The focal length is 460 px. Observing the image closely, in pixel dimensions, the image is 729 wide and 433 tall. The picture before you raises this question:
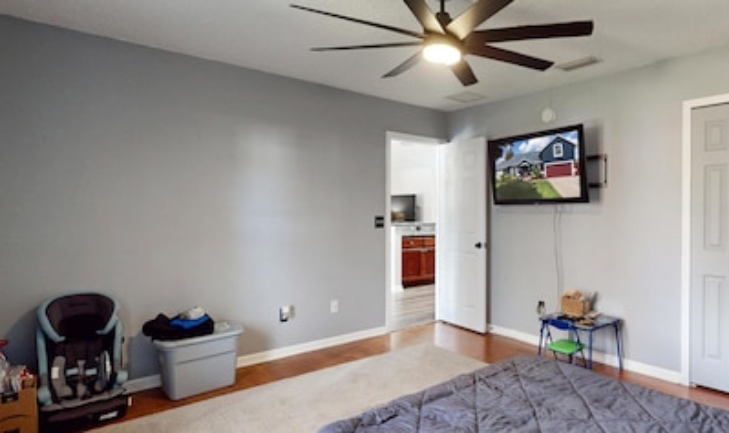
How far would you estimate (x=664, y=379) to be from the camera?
10.8 feet

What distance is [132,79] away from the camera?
12.2 feet

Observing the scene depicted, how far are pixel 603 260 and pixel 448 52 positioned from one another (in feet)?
8.27

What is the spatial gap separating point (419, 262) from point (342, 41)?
4928mm

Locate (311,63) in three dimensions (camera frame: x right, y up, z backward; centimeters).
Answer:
(-39, 126, -389)

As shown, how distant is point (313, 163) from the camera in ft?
14.7

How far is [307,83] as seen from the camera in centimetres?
443

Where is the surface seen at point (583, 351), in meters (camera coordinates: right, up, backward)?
(1.97, -1.21, -3.82)

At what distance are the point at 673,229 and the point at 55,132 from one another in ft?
14.7

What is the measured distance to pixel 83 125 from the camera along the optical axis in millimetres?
3561

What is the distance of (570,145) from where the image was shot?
12.4ft

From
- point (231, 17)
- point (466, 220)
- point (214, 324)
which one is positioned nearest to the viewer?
point (231, 17)

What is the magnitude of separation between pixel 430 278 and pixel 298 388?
462cm

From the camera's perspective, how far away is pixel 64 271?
3.52m

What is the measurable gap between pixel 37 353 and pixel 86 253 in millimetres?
679

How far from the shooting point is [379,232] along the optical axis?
16.1 feet

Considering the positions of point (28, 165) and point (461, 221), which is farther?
point (461, 221)

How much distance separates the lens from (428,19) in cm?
210

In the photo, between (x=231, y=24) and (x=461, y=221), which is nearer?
(x=231, y=24)

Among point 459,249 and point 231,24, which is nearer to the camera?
point 231,24

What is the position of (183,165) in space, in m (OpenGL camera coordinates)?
(-1.36, 0.40, -3.90)

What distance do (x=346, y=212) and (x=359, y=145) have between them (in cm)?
70

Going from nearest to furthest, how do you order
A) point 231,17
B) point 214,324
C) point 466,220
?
point 231,17, point 214,324, point 466,220
